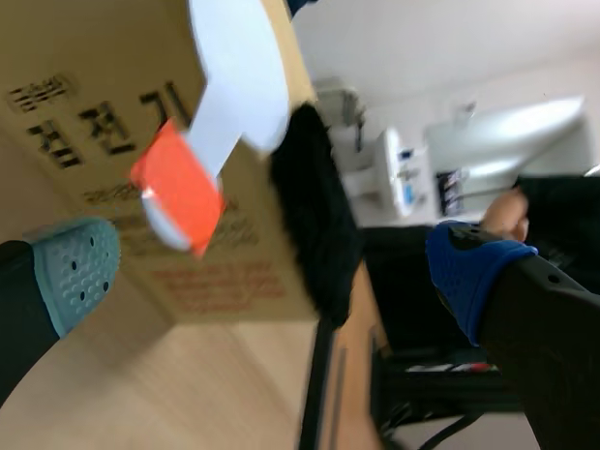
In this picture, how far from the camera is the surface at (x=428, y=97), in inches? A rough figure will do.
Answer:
88 inches.
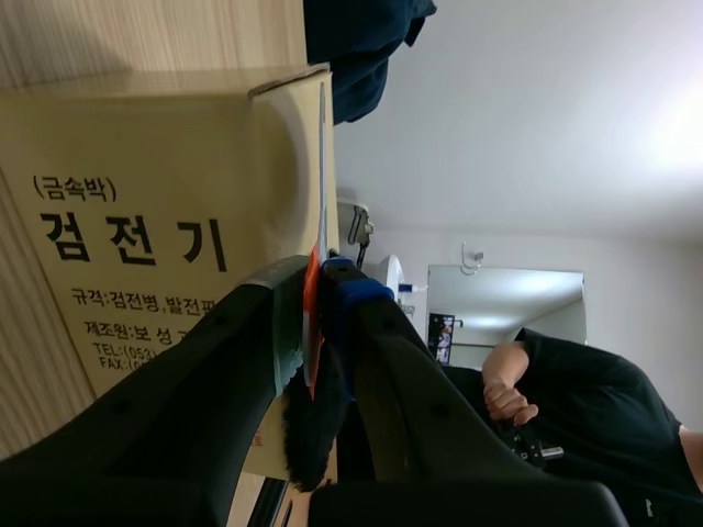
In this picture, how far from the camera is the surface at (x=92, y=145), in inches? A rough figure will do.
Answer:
5 inches.
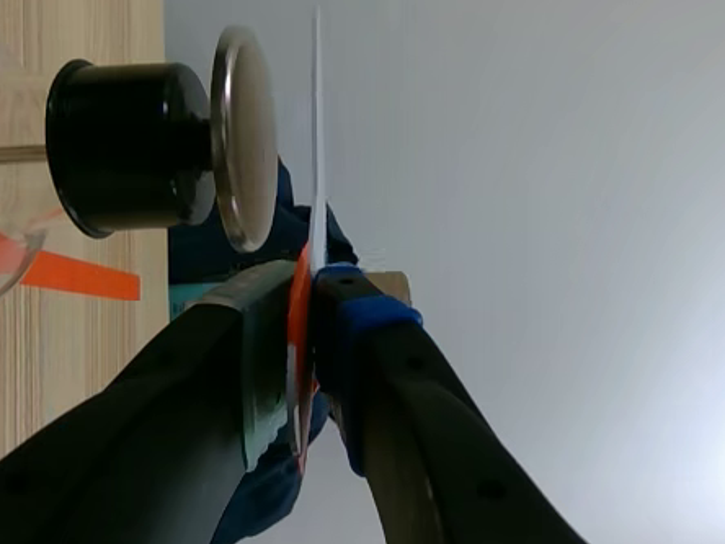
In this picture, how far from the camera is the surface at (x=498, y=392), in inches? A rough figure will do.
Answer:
52 inches.
